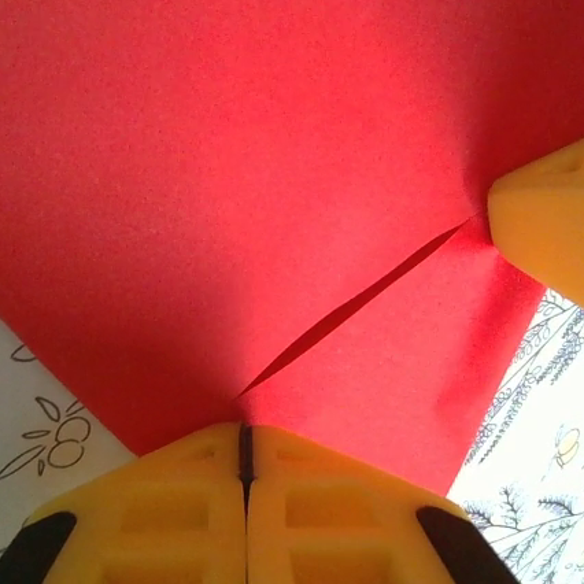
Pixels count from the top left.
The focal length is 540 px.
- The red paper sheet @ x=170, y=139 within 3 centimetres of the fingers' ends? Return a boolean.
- False
